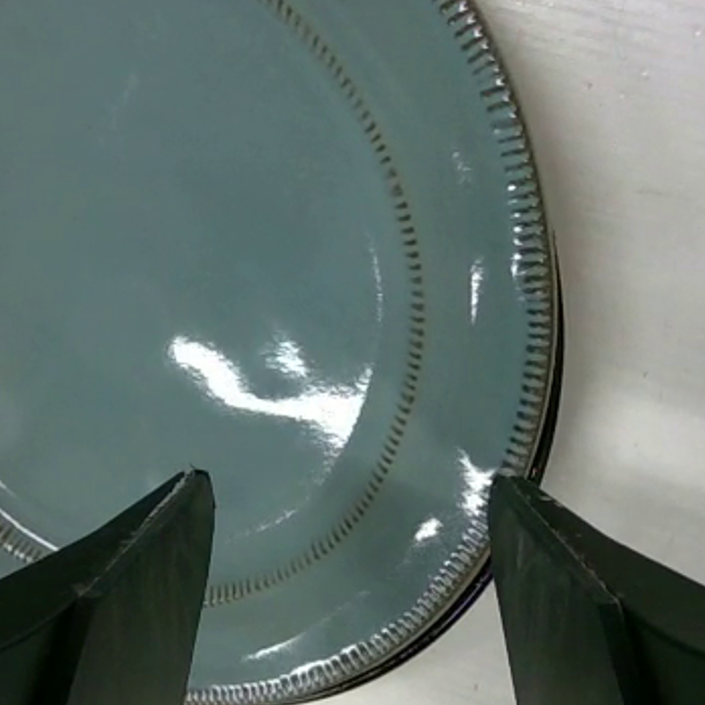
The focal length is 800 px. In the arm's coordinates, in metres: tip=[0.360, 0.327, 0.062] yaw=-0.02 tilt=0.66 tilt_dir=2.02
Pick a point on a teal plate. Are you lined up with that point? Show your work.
Teal plate: at (159, 181)
Where the gripper would land, going straight down: (398, 435)
Gap right in the image ~ -0.060 m
Gap up in the image ~ 0.055 m
Image right, in the arm's axes = (cos(yaw), sin(yaw)) = (cos(-0.02), sin(-0.02)) = (1.000, -0.020)
Image up, in the arm's axes = (-sin(yaw), cos(yaw)) = (0.020, 1.000)
Move = gap right * image right + gap up * image up = -0.060 * (1.000, -0.020) + 0.055 * (0.020, 1.000) = (-0.059, 0.056) m
Goal = tip + move = (0.360, 0.327) + (-0.059, 0.056) = (0.301, 0.383) m
Distance to move = sqrt((-0.059)**2 + 0.056**2) = 0.081 m
Lined up (within 0.02 m)? 0.081 >= 0.02, so no
